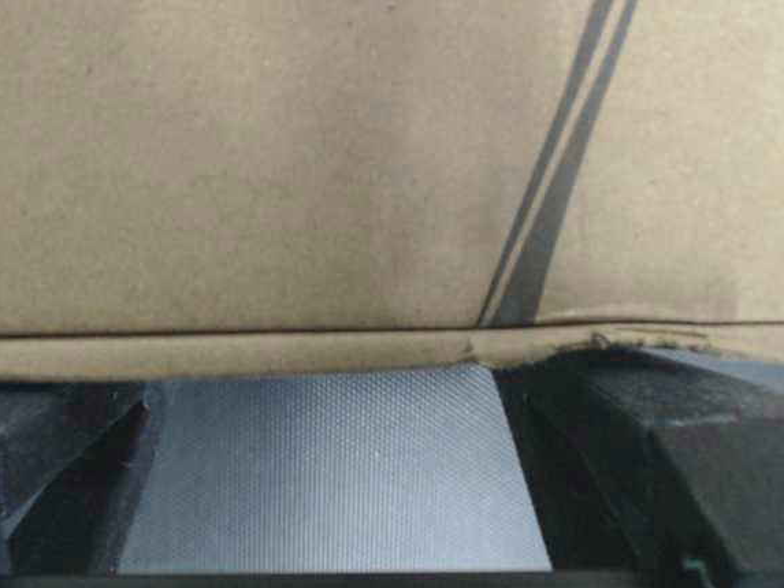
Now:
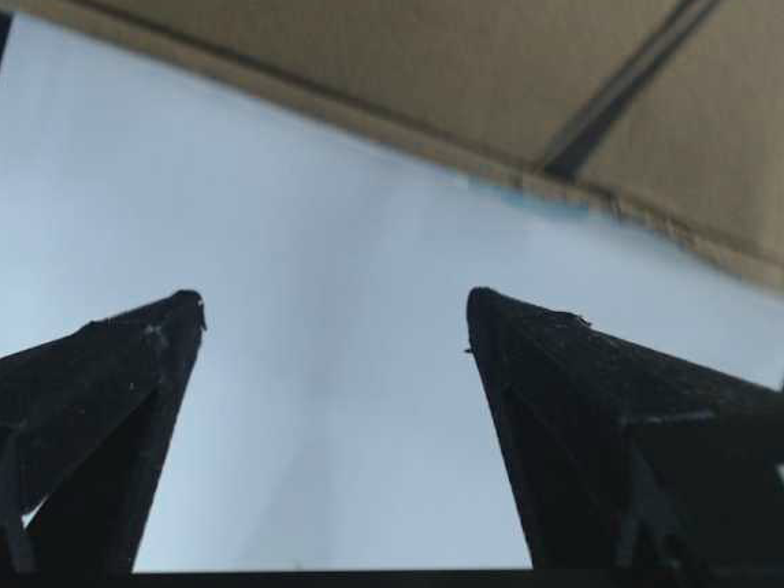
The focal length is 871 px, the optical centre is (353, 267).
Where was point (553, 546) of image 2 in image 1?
on the gripper
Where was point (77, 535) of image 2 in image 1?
on the gripper
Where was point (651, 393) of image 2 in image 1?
on the gripper
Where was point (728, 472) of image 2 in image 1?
on the gripper
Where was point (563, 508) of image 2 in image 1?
on the gripper
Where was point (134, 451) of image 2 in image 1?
on the gripper
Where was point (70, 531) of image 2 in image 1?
on the gripper
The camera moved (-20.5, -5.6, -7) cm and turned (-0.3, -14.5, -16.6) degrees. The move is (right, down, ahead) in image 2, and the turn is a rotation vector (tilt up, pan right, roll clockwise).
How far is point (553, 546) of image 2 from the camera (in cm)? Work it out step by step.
Same point in image 1: it moves with the camera, so can't triangulate
Depth ~ 12.8 cm
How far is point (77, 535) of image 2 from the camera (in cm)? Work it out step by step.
Same point in image 1: it moves with the camera, so can't triangulate
Depth ~ 12.4 cm
